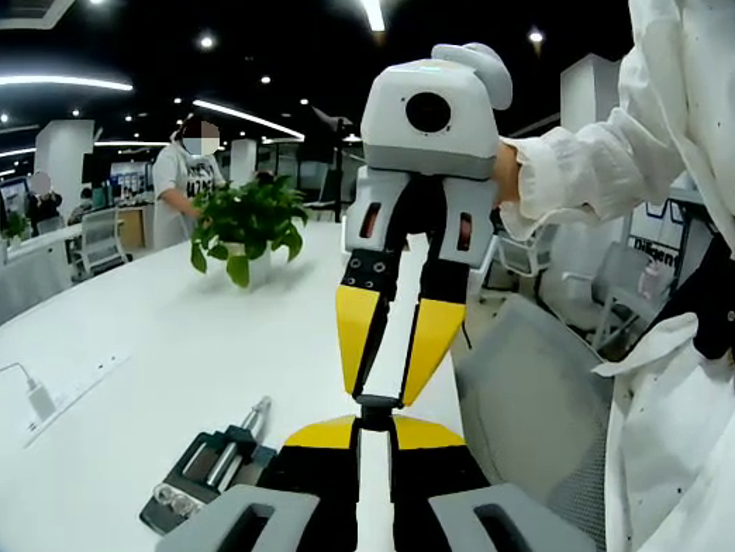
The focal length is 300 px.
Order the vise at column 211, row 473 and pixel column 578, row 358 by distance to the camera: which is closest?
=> The vise at column 211, row 473.
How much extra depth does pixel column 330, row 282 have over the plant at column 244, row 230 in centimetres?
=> 17.8 cm.
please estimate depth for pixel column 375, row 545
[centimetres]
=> 18.8 cm.
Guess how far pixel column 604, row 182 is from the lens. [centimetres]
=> 22.1 cm.
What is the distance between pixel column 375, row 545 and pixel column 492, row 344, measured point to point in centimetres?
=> 32.4 cm.
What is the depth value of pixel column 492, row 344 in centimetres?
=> 41.4 cm.
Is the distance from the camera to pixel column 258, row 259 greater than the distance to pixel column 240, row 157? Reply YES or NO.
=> NO.
